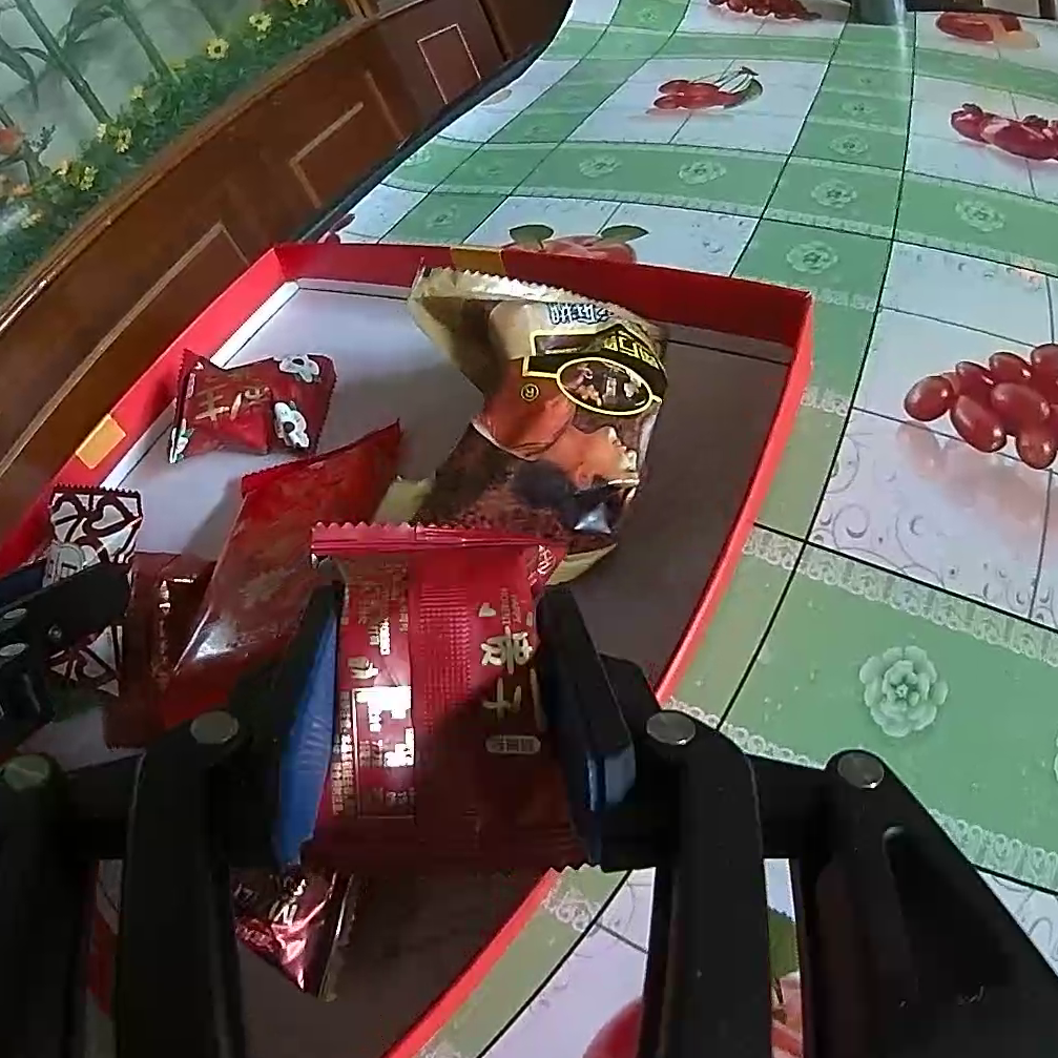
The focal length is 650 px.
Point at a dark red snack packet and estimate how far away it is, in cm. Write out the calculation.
Location: (260, 406)
Edges: (177, 409), (327, 407)
Size in pixels = sqrt((327 - 177)^2 + (409 - 407)^2) = 150 px
Real size ≈ 5.8 cm
Distance from the camera = focal length * real size / size in pixels = 650 * 5.8 / 150 = 25.1 cm
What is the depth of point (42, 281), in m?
0.789
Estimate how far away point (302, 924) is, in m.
0.109
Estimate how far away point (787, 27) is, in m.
0.367
